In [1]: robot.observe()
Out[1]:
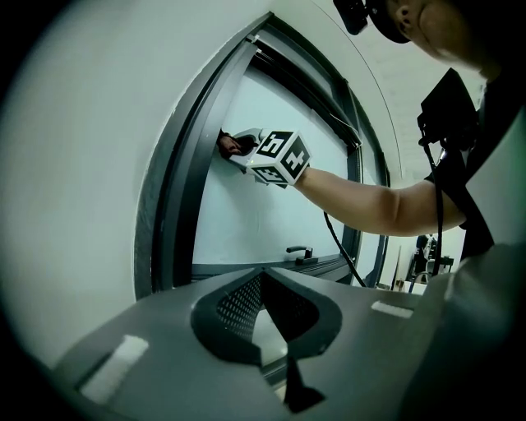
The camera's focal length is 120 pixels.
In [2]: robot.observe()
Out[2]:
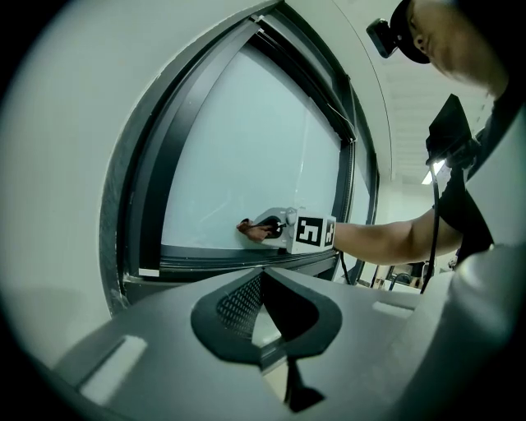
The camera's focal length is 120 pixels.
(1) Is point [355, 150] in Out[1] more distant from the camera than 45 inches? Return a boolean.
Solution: False
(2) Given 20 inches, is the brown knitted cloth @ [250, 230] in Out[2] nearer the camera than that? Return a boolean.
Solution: True
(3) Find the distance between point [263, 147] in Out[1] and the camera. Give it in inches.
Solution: The depth is 7.5 inches.
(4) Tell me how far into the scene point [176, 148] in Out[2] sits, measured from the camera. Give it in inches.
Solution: I'd say 6.0 inches.
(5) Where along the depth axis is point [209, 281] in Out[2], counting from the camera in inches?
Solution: Roughly 3.0 inches from the viewpoint.
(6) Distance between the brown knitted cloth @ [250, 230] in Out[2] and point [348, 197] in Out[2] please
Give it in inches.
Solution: Best guess: 27.0 inches.
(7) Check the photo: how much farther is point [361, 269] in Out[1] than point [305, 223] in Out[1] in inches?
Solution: It's 21.0 inches farther away.
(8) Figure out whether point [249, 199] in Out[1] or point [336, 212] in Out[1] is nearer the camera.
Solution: That would be point [336, 212] in Out[1].
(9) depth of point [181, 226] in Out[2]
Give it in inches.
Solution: Looks like 9.7 inches.
